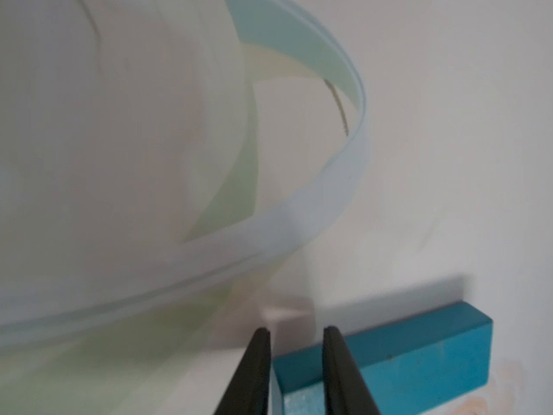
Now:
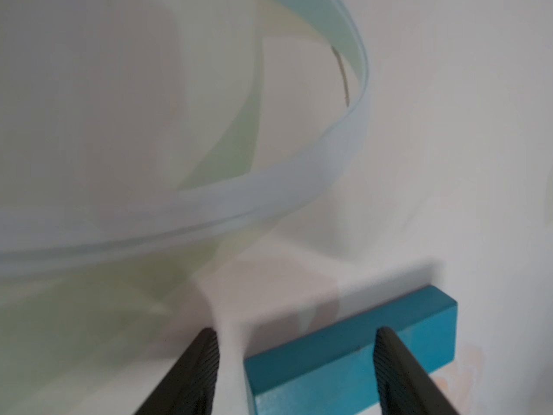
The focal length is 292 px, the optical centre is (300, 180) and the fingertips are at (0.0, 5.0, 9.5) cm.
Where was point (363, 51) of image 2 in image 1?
[358, 78]
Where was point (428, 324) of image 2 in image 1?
[459, 342]
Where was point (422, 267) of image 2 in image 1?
[451, 279]
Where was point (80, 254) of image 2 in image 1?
[100, 313]
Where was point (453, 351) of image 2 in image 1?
[490, 367]
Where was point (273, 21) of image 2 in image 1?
[261, 66]
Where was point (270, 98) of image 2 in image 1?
[267, 139]
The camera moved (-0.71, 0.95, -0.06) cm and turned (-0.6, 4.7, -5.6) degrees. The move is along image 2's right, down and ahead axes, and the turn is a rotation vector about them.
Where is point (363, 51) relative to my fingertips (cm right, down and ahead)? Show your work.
Same point in image 1: (358, 78)
Lens distortion: small
Corrected for the turn = (358, 78) rotated by (0.6, -4.7, 5.6) degrees = (343, 81)
Parallax in y = 81 - 51 = 30 px
Pixels from centre = 81 - 180 = -99 px
Depth = (focal length * move down - pixels from centre * move ahead) / parallax = (292 * 0.95 - (-99) * (-0.06)) / 30 = (277.4 - 5.94) / 30 = 271.46 / 30 = 9.0 cm
Right of the camera ≈ 2.0 cm
Down from the camera ≈ -3.7 cm
From the fingertips = (right, down, depth) - fingertips = (2.0, -3.7, 9.0) - (0.0, 5.0, 9.5) = (2.0, -8.7, -0.5) cm
Between the fingers? no
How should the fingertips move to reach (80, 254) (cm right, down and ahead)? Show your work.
Same point in image 1: (100, 313)
Lens distortion: small, but non-square pixels can throw off triangulation
Depth by eye ≈ 7.7 cm
Right of the camera = (x - centre x) * depth / focal length = (80 - 300) * 7.7 / 292 = -5.8 cm
Down from the camera = (y - centre y) * depth / focal length = (254 - 180) * 7.7 / 292 = 2.0 cm
From the fingertips = (right, down, depth) - fingertips = (-5.8, 2.0, 7.7) - (0.0, 5.0, 9.5) = (-5.8, -3.0, -1.8) cm
Between the fingers? no
